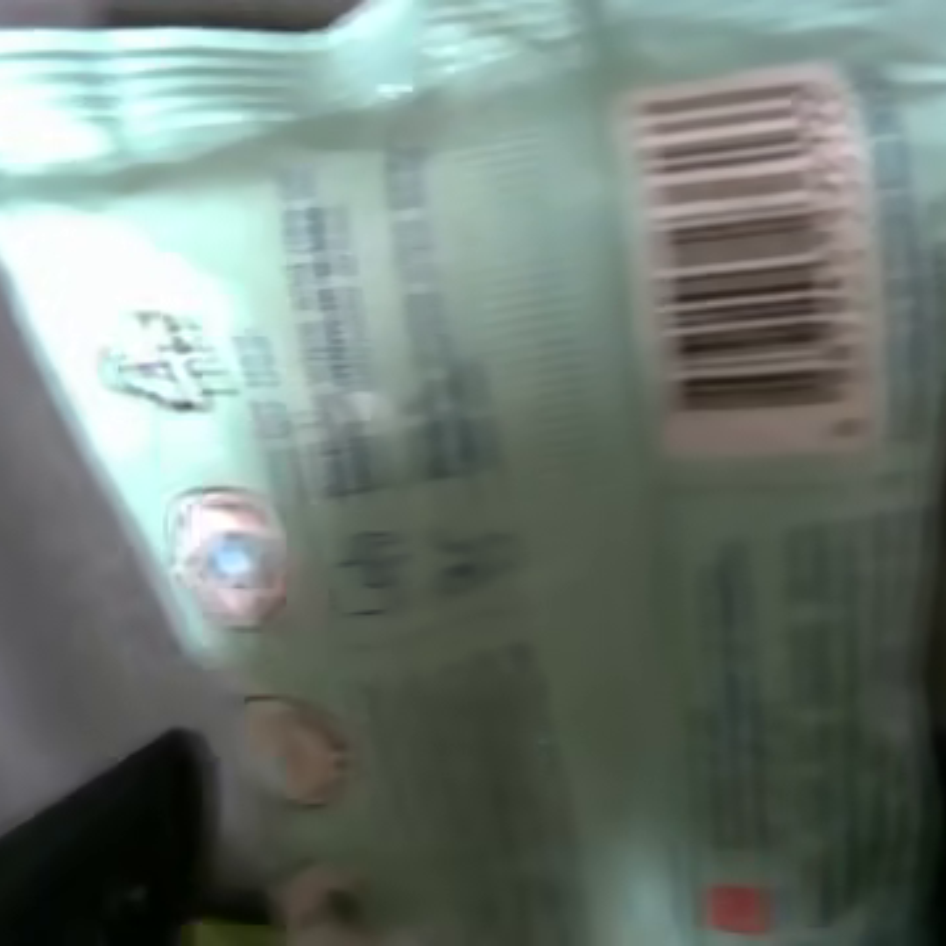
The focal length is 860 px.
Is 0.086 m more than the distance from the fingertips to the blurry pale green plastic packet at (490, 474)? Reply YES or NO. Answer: YES
